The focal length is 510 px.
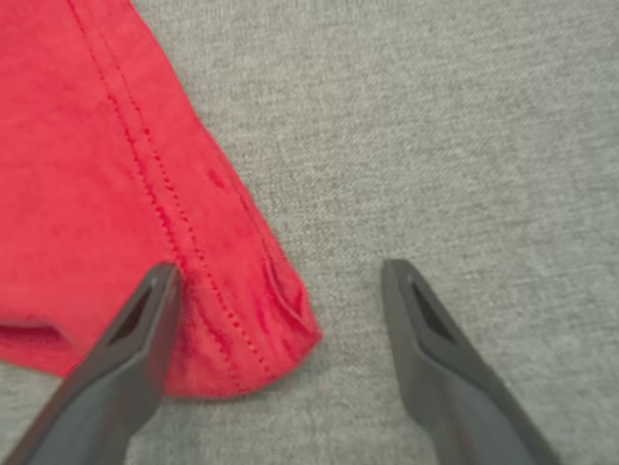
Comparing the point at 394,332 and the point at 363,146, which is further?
the point at 363,146

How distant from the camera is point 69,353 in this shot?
0.338 feet

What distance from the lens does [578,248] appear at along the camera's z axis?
0.097m

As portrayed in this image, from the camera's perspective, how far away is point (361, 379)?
0.092 meters

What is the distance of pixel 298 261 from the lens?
0.342 feet

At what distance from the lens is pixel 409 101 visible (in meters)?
0.118

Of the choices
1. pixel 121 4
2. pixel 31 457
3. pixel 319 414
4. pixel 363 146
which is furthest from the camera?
pixel 121 4

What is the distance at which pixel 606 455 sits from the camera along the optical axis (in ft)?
0.270

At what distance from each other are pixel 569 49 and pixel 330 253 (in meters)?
0.072

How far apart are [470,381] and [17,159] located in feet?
0.383

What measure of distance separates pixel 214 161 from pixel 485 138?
5.9cm

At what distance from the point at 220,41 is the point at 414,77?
0.054 metres

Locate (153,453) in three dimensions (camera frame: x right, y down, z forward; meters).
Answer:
(-0.029, 0.041, 0.091)

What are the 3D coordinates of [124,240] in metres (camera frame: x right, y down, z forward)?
(-0.042, 0.002, 0.110)

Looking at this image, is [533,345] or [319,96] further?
[319,96]

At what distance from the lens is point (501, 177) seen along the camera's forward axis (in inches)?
4.15

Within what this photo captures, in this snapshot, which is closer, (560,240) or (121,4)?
(560,240)

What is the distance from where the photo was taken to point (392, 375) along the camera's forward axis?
0.092 m

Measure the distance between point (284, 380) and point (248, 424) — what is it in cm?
1.0

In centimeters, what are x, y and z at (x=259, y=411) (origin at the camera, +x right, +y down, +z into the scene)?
(-0.9, 3.3, 9.2)

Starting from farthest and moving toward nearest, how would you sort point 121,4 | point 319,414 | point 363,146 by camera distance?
1. point 121,4
2. point 363,146
3. point 319,414

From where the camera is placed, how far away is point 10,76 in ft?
0.450

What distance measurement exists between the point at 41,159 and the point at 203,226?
51 mm
